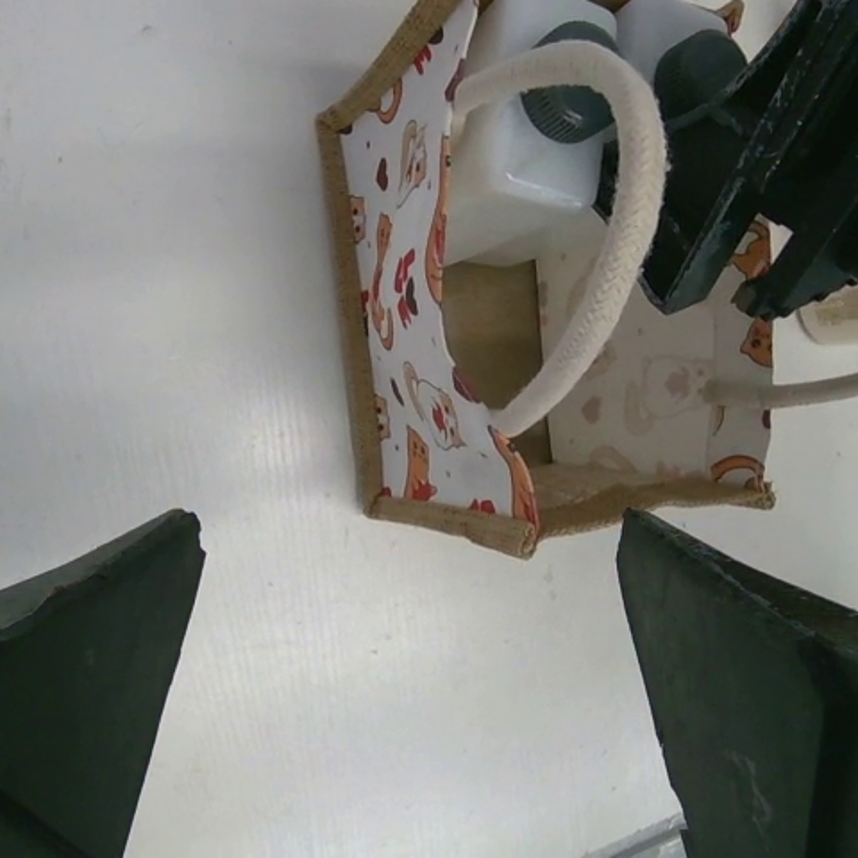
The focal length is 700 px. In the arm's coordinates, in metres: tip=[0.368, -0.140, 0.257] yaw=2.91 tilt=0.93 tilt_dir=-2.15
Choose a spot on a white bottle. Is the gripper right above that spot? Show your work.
White bottle: pixel (519, 179)
Where the gripper would land: (230, 461)
Error right in the picture ≈ 0.072 m
Error up in the picture ≈ 0.104 m
Picture right, in the arm's axes = (cos(yaw), sin(yaw)) = (cos(2.91), sin(2.91)) = (-0.973, 0.230)
Picture up, in the arm's axes = (-sin(yaw), cos(yaw)) = (-0.230, -0.973)
Move = error right * picture right + error up * picture up = 0.072 * (-0.973, 0.230) + 0.104 * (-0.230, -0.973) = (-0.094, -0.085) m
Goal = tip + move = (0.368, -0.140) + (-0.094, -0.085) = (0.274, -0.225) m
Distance to move = sqrt((-0.094)^2 + (-0.085)^2) = 0.127 m
Lined up (within 0.02 m)? 0.127 >= 0.02, so no
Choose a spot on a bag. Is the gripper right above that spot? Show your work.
Bag: pixel (510, 478)
Where the gripper would land: (230, 461)
Error right in the picture ≈ 0.074 m
Error up in the picture ≈ 0.000 m
Picture right, in the arm's axes = (cos(yaw), sin(yaw)) = (cos(2.91), sin(2.91)) = (-0.973, 0.230)
Picture up, in the arm's axes = (-sin(yaw), cos(yaw)) = (-0.230, -0.973)
Move = error right * picture right + error up * picture up = 0.074 * (-0.973, 0.230) + 0.000 * (-0.230, -0.973) = (-0.072, 0.017) m
Goal = tip + move = (0.368, -0.140) + (-0.072, 0.017) = (0.296, -0.123) m
Distance to move = sqrt((-0.072)^2 + 0.017^2) = 0.074 m
Lined up (within 0.02 m)? 0.074 >= 0.02, so no
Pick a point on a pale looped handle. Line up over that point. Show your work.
Pale looped handle: pixel (565, 63)
Where the gripper would land: (230, 461)
Error right in the picture ≈ 0.049 m
Error up in the picture ≈ 0.112 m
Picture right, in the arm's axes = (cos(yaw), sin(yaw)) = (cos(2.91), sin(2.91)) = (-0.973, 0.230)
Picture up, in the arm's axes = (-sin(yaw), cos(yaw)) = (-0.230, -0.973)
Move = error right * picture right + error up * picture up = 0.049 * (-0.973, 0.230) + 0.112 * (-0.230, -0.973) = (-0.073, -0.098) m
Goal = tip + move = (0.368, -0.140) + (-0.073, -0.098) = (0.295, -0.238) m
Distance to move = sqrt((-0.073)^2 + (-0.098)^2) = 0.122 m
Already lined up (within 0.02 m)? 0.122 >= 0.02, so no
